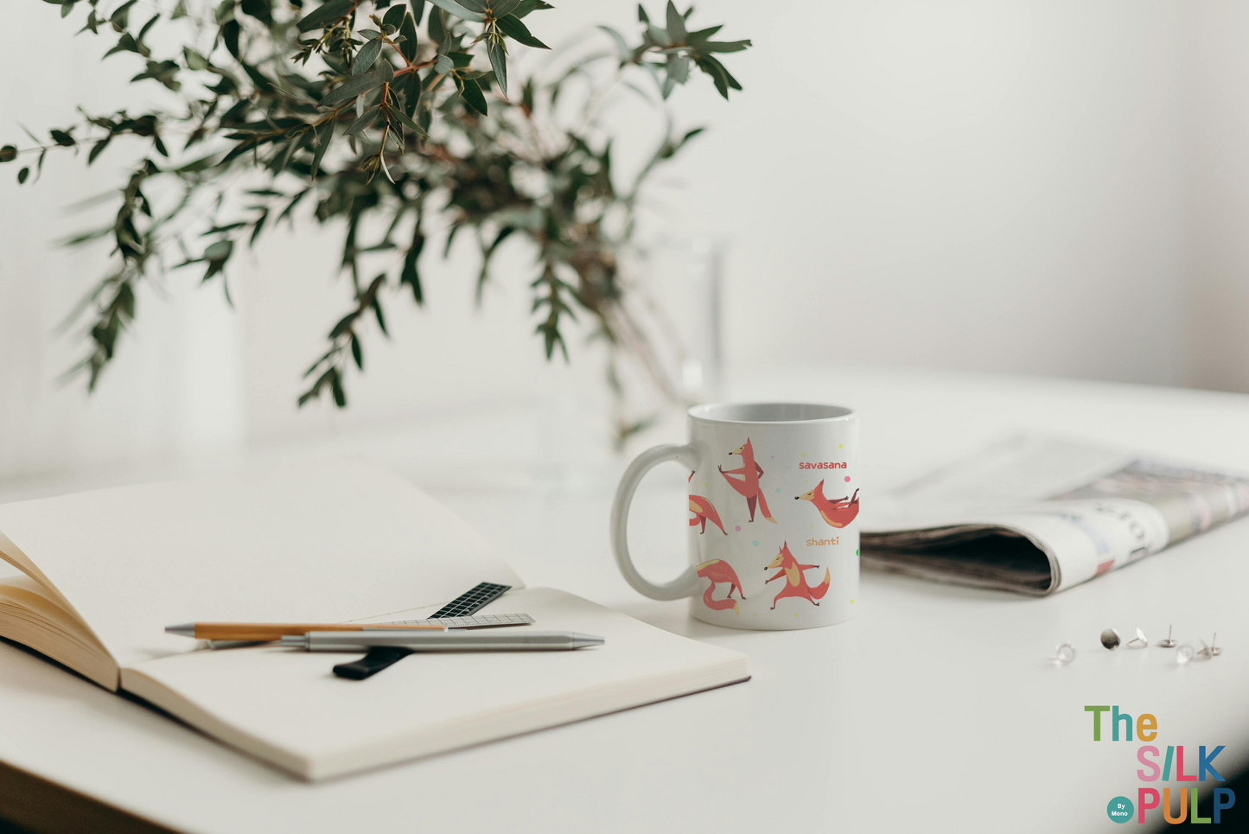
The silver pen at [440, 640] lies at roughly 68.6 cm from the camera.
Behind the surface at [782, 600], at a greater camera distance, sits the surface at [1172, 519], by 12.8 cm.
The white ceramic mug at [762, 514] lies at roughly 74.3 cm from the camera.
Looking through the camera, the wooden pen at [285, 628] is about 68.8 cm away.
